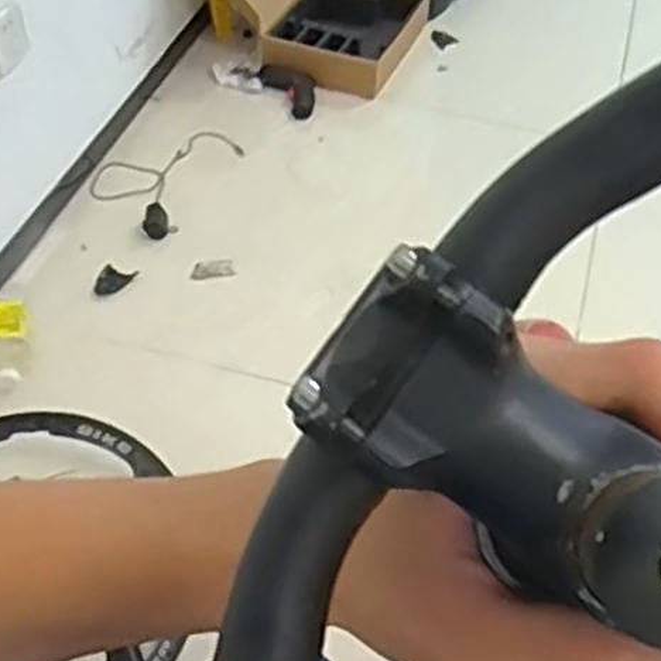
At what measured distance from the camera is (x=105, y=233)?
1656 mm

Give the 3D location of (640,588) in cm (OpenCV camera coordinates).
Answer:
(5.9, 4.9, 17.4)

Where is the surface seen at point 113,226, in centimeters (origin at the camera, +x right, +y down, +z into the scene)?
(-37.6, -17.9, 165.7)

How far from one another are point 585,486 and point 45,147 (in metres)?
1.62

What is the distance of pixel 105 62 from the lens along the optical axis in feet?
5.86

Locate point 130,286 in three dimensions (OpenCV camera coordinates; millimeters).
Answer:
(-330, -73, 1568)

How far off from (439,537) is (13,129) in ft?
5.07

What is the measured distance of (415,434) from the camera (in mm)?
179

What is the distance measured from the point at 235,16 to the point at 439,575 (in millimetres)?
2082

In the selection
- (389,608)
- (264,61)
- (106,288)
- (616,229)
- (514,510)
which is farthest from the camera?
(616,229)

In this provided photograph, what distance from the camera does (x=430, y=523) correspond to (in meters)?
0.22

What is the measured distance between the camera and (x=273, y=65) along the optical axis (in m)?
2.02

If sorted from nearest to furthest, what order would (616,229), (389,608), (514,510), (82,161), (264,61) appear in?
(514,510) → (389,608) → (82,161) → (264,61) → (616,229)

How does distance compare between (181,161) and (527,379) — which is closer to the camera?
(527,379)

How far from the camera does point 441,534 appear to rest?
0.707 feet

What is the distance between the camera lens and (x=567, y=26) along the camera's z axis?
2.19 metres

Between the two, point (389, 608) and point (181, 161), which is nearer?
point (389, 608)

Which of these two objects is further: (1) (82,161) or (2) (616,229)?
(2) (616,229)

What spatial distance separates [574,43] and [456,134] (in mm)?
692

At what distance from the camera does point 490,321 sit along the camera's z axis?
177 mm

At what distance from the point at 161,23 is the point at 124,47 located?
5.24 inches

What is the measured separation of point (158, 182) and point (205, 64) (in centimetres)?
43.4

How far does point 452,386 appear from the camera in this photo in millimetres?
180
